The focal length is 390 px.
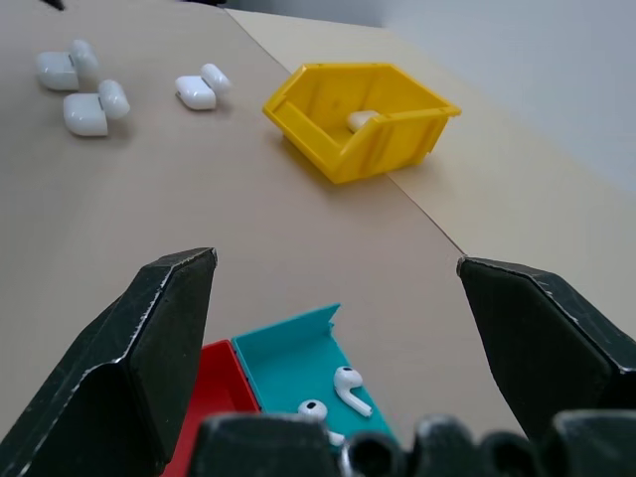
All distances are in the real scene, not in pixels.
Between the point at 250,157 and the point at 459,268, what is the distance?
30.9cm

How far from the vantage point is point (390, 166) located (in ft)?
1.38

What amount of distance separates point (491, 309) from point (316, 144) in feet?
1.00

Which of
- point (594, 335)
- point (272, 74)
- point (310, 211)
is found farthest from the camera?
point (272, 74)

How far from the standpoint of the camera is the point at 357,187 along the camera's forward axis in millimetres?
391

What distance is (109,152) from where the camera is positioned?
335 millimetres

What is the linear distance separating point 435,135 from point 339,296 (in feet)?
0.82

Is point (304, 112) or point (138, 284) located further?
point (304, 112)

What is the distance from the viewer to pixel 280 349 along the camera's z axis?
23.7cm

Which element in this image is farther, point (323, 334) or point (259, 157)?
point (259, 157)

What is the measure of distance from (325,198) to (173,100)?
20.4 cm

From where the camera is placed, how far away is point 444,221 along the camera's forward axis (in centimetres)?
38.2

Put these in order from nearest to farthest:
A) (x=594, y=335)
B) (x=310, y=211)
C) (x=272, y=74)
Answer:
(x=594, y=335)
(x=310, y=211)
(x=272, y=74)

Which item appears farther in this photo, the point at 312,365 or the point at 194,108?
the point at 194,108

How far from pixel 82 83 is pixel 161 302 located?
1.389ft

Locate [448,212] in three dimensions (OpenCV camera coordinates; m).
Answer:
(0.138, -0.025, 0.396)

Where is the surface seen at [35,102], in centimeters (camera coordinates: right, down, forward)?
(-25.4, -12.3, 35.7)

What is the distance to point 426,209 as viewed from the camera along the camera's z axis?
38.9 cm

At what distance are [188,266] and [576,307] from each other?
7.1 centimetres

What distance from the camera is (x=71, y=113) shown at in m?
0.33

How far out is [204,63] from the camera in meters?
0.51

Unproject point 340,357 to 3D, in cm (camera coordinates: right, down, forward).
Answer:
(1.8, 7.5, 24.4)

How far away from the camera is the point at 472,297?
94 millimetres
